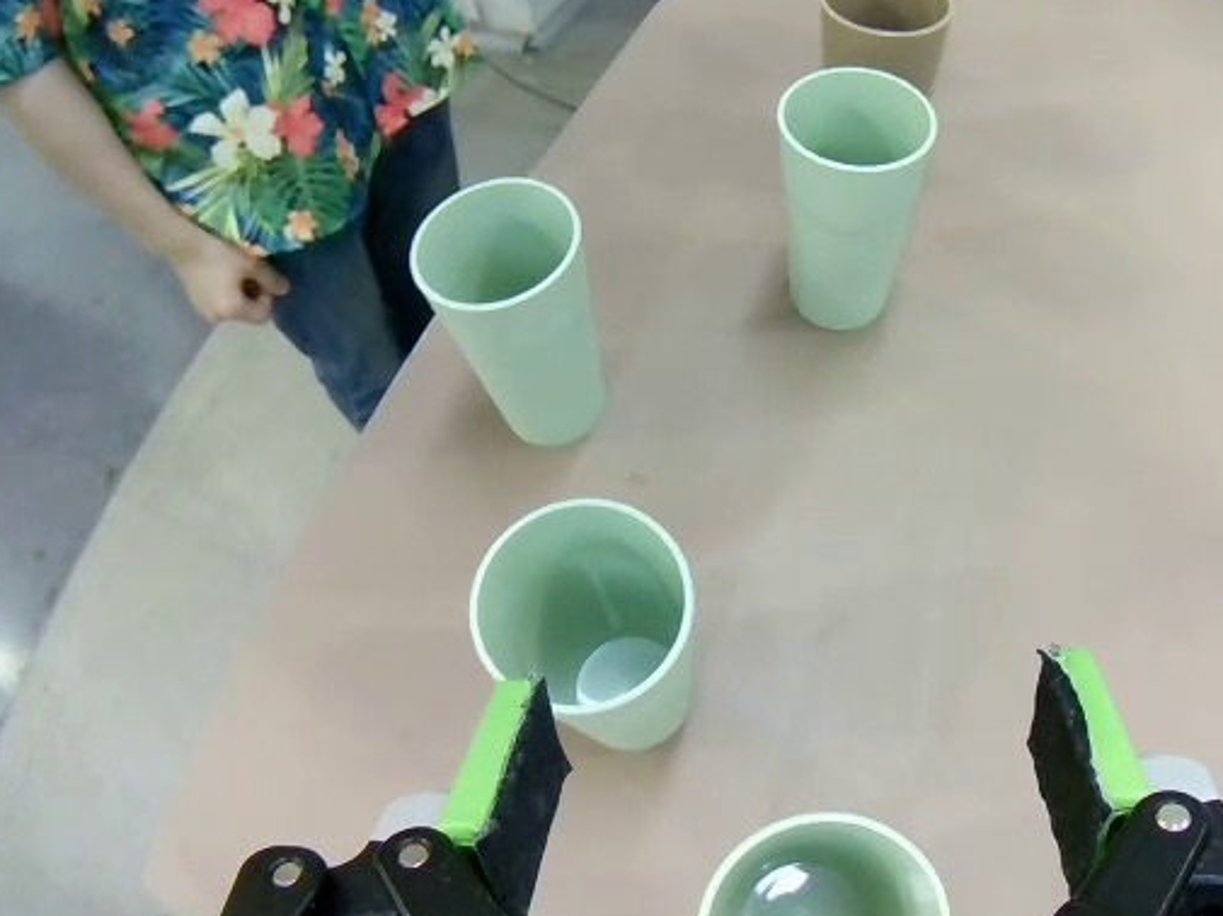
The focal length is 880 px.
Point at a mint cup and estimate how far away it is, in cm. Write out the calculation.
Pixel: (856, 129)
Opposite edges: (788, 198), (916, 198)
Span in the image = 916 - 788 = 128 px
Actual span ~ 7.3 cm
Distance = focal length * actual span / span in the image = 880 * 7.3 / 128 = 50.2 cm
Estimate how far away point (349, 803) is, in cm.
44.7
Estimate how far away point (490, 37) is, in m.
2.215
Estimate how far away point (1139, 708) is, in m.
0.451
